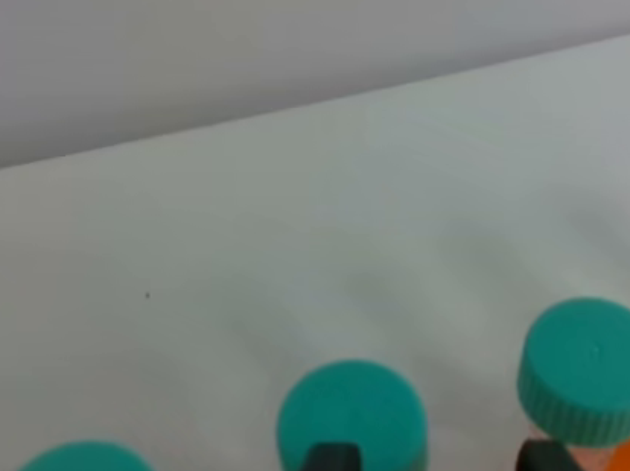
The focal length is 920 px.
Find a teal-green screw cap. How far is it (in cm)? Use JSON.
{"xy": [591, 373], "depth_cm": 12.7}
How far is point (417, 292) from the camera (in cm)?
28.2
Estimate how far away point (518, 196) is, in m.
0.311
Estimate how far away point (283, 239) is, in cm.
29.3
